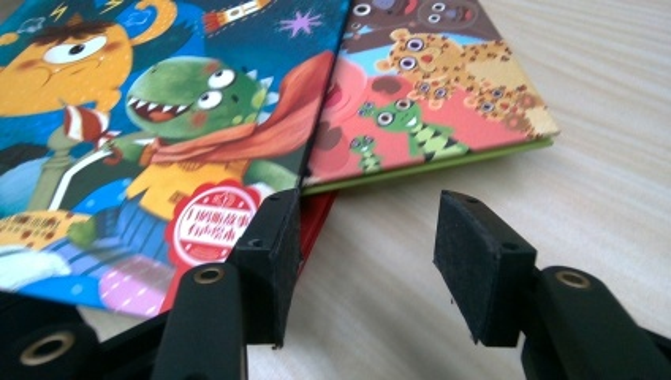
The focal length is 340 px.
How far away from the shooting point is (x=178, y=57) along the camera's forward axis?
173mm

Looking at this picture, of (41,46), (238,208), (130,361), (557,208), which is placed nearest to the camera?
(130,361)

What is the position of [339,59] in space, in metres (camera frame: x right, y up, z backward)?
(0.003, 0.064, -0.167)

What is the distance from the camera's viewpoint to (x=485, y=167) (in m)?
0.164

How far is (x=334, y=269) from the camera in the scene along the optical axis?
5.98 inches

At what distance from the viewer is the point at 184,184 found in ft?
0.441

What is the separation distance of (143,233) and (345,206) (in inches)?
3.39

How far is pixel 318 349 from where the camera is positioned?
0.137 metres

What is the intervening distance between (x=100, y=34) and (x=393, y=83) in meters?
0.168

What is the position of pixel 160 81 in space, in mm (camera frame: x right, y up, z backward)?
(-84, 53, -165)

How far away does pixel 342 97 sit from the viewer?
15.5 cm

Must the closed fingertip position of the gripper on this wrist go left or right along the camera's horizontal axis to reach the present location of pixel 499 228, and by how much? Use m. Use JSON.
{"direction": "right", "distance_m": 0.027}

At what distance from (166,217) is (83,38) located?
14.1cm

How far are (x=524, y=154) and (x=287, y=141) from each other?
0.113 metres

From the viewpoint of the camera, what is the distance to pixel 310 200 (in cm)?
15.6

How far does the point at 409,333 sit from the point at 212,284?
95mm

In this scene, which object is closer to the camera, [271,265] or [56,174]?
[271,265]

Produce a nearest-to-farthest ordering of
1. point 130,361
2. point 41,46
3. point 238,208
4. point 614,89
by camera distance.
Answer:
point 130,361
point 238,208
point 614,89
point 41,46

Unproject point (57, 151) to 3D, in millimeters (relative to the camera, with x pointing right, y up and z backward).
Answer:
(-124, 18, -152)

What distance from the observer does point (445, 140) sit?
5.37 inches

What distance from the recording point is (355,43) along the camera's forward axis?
17.1cm

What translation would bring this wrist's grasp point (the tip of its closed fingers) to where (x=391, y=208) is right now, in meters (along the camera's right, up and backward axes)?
(0.018, 0.000, -0.049)

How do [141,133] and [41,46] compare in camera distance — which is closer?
[141,133]

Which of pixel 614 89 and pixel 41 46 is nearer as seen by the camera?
pixel 614 89

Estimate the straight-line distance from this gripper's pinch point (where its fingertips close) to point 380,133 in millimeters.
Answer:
45

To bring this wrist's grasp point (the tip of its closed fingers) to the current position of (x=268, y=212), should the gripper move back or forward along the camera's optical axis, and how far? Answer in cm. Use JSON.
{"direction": "back", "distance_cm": 2.6}

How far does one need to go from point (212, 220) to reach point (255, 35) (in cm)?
10.1
